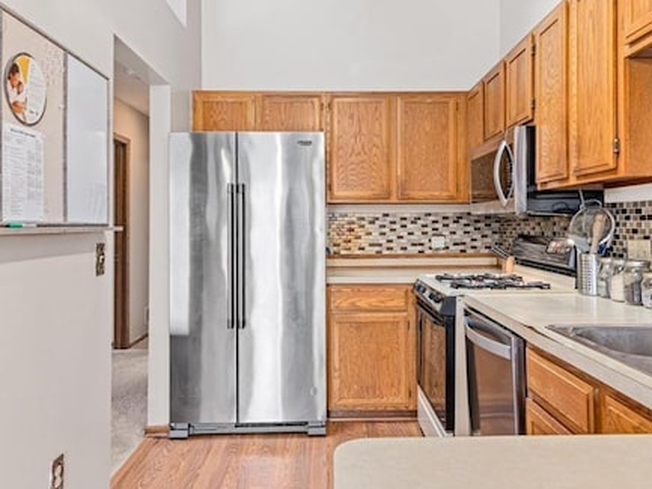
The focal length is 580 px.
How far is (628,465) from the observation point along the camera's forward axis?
705 mm

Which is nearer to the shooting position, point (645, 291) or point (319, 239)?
point (645, 291)

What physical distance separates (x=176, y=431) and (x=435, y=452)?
2.86 m

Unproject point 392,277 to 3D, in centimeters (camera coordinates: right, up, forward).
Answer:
(44, -22, 385)

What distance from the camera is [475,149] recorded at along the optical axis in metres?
3.61

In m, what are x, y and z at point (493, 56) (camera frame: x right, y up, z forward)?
(1.21, 1.36, 4.18)

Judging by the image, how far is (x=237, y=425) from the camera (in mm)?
3357

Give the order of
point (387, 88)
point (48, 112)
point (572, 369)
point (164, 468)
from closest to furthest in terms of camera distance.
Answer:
point (572, 369) < point (48, 112) < point (164, 468) < point (387, 88)

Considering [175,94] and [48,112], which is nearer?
[48,112]

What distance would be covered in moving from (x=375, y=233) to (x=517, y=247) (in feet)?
3.28

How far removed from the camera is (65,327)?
203 cm

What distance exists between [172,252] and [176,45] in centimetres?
126

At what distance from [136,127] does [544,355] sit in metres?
5.14

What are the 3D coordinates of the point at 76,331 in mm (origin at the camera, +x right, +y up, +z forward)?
(-899, -315, 2105)

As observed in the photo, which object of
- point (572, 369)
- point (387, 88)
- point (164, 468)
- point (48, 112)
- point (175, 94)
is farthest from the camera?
point (387, 88)

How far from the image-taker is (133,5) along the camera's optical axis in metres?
2.75

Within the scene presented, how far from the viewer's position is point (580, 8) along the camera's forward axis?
7.32 ft

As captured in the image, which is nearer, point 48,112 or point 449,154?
point 48,112

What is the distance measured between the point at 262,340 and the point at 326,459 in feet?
2.47

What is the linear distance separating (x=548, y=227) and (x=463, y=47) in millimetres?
1600

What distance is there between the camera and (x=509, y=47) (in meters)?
3.93

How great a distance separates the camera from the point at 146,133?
20.9 feet

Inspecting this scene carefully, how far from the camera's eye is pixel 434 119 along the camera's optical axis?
3.91 meters
